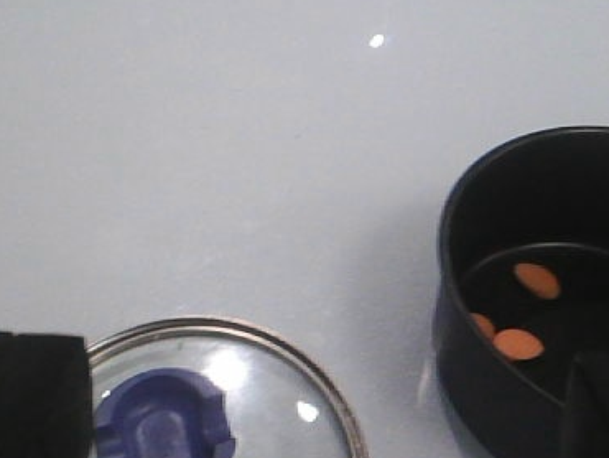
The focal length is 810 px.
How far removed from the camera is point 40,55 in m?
0.580

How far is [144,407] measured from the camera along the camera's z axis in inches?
13.78

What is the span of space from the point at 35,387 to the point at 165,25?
1.767ft

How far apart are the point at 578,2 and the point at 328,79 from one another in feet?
0.716

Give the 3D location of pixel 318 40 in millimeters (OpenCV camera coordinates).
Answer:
(10, -139, 592)

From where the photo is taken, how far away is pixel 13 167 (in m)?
0.509

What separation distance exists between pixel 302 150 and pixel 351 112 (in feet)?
0.161

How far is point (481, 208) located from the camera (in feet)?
1.330

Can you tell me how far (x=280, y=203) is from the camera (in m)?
0.484

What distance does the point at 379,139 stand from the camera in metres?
0.521

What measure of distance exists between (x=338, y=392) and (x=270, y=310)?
2.44 inches

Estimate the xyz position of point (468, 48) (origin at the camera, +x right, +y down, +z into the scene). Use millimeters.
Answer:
(120, -132, 584)

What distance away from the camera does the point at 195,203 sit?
486 millimetres

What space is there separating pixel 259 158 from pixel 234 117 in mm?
43

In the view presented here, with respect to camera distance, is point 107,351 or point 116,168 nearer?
point 107,351

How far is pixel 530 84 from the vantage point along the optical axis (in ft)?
1.831

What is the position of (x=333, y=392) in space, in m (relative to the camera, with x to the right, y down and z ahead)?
(0.014, 0.081, 0.402)

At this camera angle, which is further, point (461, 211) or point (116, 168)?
point (116, 168)

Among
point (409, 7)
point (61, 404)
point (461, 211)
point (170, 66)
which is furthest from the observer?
point (409, 7)

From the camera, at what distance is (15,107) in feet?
1.784

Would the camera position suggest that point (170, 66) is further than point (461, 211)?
Yes

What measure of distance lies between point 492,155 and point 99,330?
0.221 metres

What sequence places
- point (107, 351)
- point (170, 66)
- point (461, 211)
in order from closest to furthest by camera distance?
point (461, 211), point (107, 351), point (170, 66)
